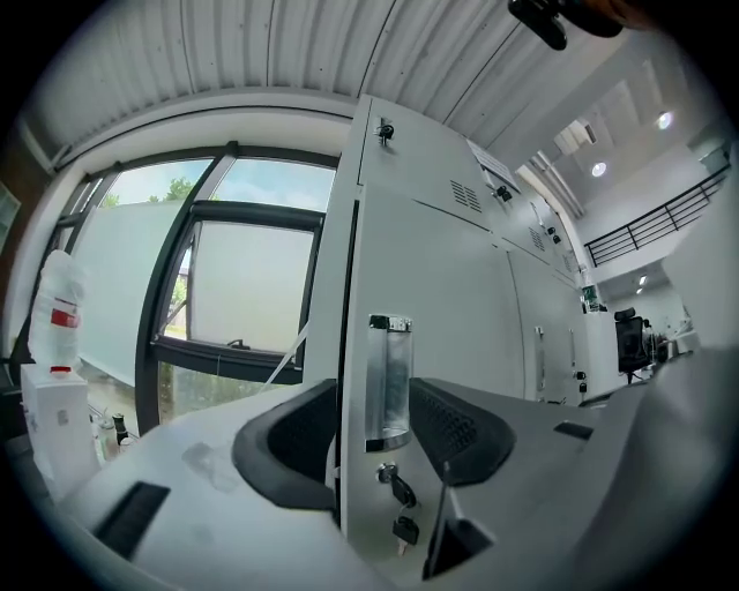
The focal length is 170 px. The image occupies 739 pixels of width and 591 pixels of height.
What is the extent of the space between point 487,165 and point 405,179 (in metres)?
0.386

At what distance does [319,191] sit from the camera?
1.112 metres

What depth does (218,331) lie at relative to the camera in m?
0.782

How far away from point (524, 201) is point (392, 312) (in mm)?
638

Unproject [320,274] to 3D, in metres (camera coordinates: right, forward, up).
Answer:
(-0.050, 0.162, 0.020)

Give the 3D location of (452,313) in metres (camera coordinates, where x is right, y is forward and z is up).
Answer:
(0.090, 0.186, -0.021)

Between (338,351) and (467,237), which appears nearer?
(338,351)

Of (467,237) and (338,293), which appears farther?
(467,237)

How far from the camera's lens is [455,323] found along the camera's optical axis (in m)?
0.184

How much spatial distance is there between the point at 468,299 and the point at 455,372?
0.297 ft

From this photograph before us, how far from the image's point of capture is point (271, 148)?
3.389 feet

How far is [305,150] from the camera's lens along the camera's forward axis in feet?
3.615

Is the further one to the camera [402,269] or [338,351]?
[402,269]

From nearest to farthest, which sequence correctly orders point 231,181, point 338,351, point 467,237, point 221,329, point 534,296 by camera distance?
point 338,351 < point 467,237 < point 534,296 < point 221,329 < point 231,181

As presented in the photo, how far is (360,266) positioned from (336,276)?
0.084 ft

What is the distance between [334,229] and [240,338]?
99.3cm

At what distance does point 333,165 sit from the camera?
120.0 cm

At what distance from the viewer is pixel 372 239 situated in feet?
0.592

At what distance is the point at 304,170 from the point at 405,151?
4.130ft

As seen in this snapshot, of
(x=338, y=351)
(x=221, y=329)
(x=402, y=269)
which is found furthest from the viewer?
(x=221, y=329)

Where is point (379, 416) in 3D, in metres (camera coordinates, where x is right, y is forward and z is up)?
(0.006, 0.126, -0.099)

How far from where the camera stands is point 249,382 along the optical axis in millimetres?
659

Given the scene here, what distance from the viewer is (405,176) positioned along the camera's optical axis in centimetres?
24.7
